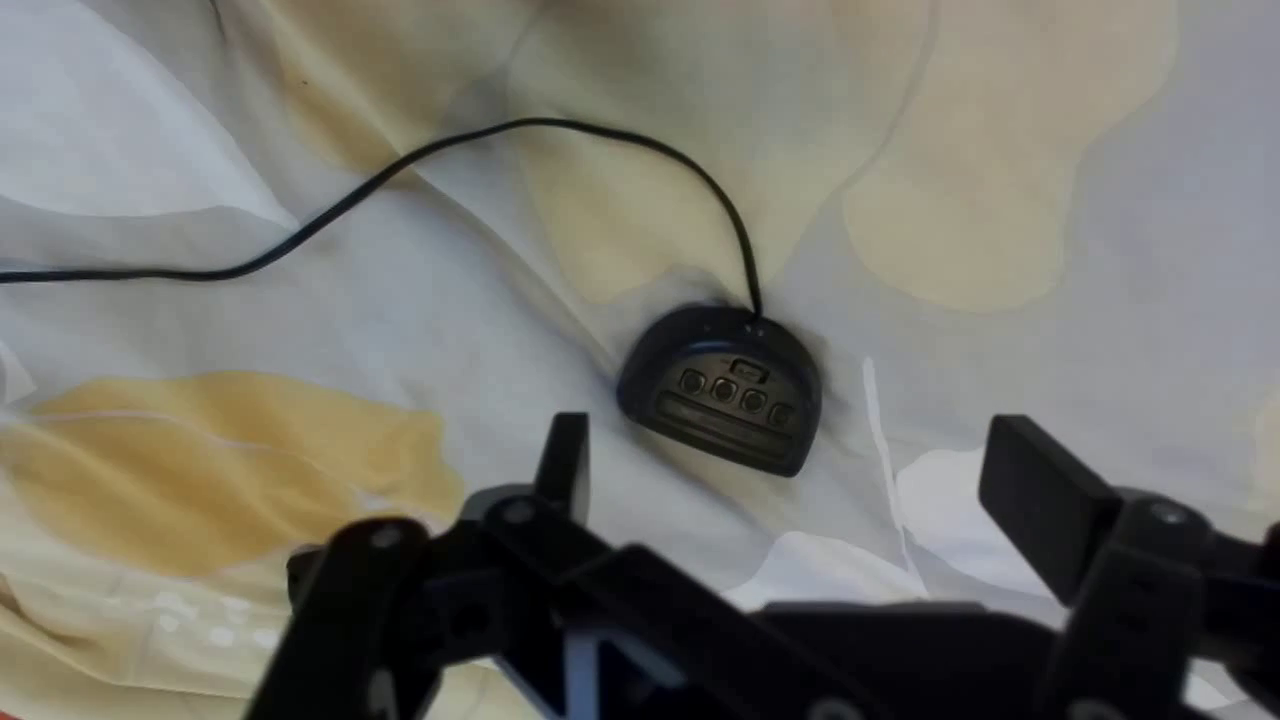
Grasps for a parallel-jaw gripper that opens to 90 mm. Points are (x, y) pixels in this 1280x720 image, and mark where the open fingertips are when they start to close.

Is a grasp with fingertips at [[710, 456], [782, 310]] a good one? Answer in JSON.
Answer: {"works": true}

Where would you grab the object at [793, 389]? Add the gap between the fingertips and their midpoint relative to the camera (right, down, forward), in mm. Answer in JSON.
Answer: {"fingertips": [[695, 452], [760, 301]], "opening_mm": 87, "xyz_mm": [40, 9, 364]}

